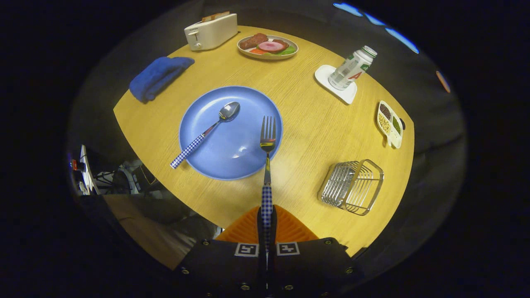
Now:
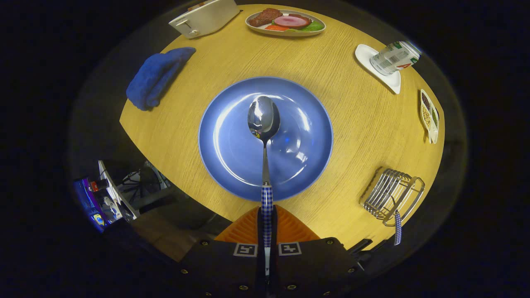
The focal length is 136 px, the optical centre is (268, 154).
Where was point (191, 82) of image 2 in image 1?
[184, 87]
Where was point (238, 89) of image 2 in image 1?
[217, 93]
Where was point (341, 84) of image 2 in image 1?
[297, 97]
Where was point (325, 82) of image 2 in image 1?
[283, 95]
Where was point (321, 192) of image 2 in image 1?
[275, 181]
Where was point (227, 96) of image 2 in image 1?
[208, 98]
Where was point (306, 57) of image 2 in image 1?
[273, 76]
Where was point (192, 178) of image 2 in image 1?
[164, 162]
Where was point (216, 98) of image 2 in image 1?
[200, 98]
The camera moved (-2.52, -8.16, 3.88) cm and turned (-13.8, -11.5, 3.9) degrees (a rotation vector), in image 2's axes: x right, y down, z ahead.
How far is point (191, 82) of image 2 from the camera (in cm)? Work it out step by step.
Match in image 1: (184, 87)
Lens distortion: too large to triangulate
Depth by eye: about 21.2 cm
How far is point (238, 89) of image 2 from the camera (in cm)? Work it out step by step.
Match in image 1: (217, 93)
Lens distortion: too large to triangulate
Depth by eye: about 18.3 cm
